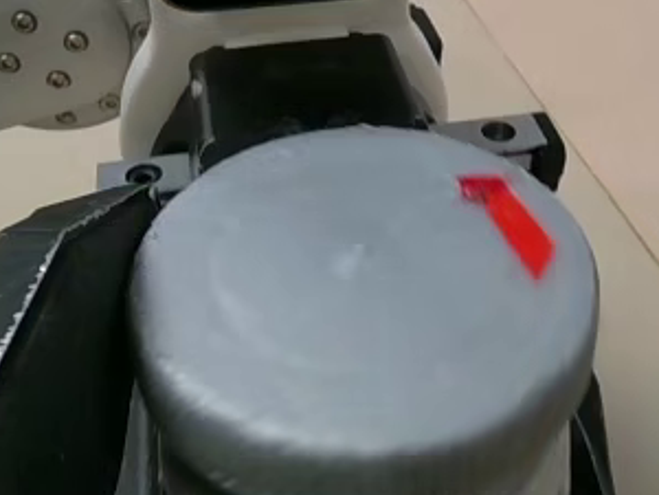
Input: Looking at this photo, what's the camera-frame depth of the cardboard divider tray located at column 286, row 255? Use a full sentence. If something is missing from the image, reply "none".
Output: none
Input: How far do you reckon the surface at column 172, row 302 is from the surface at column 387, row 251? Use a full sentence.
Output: Measured point to point, the surface at column 172, row 302 and the surface at column 387, row 251 are 0.021 m apart.
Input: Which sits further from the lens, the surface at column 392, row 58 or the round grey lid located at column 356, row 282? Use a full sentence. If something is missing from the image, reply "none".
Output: Out of the round grey lid located at column 356, row 282 and the surface at column 392, row 58, the one further from the camera is the surface at column 392, row 58.
